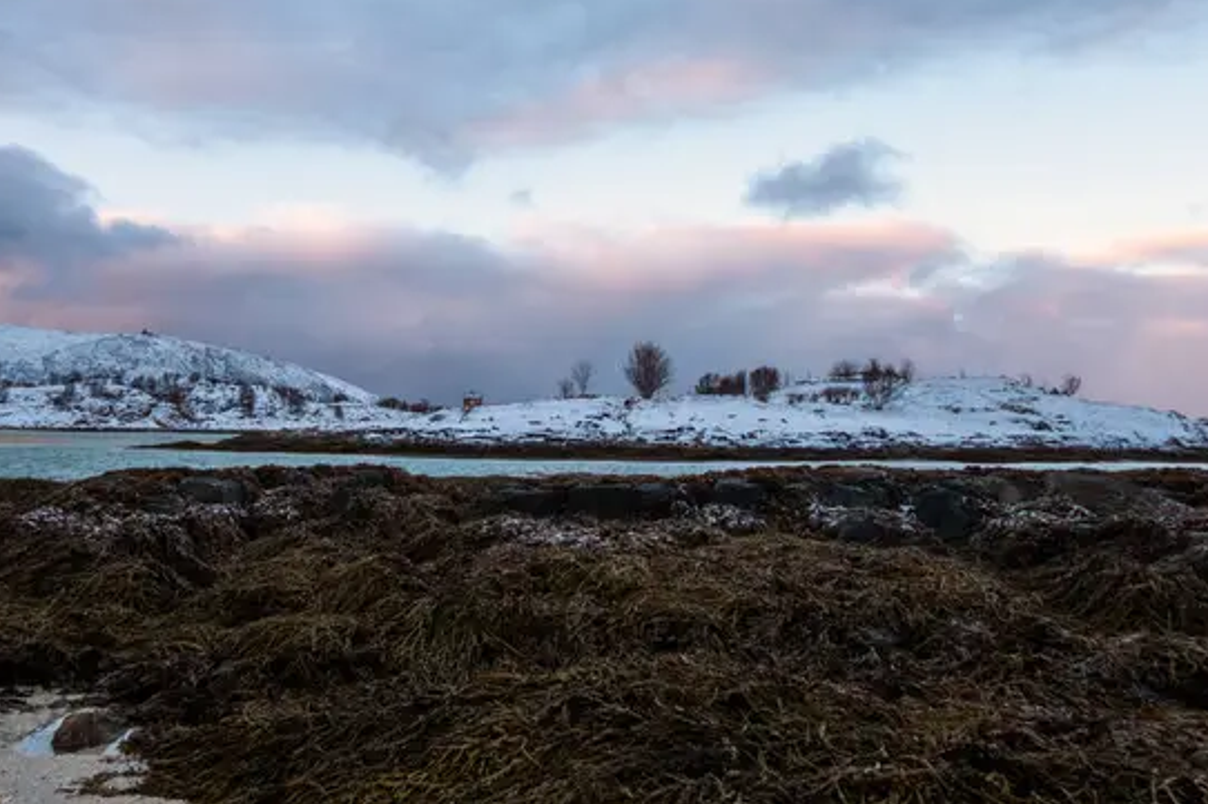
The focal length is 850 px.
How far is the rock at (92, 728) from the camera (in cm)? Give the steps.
Opposite edges: (51, 740), (124, 724)
True span: about 35.1 cm
Apparent span = sqrt((124 - 51)^2 + (740 - 724)^2) = 75 px
Depth = focal length * true span / apparent span = 850 * 35.1 / 75 = 397.8 cm
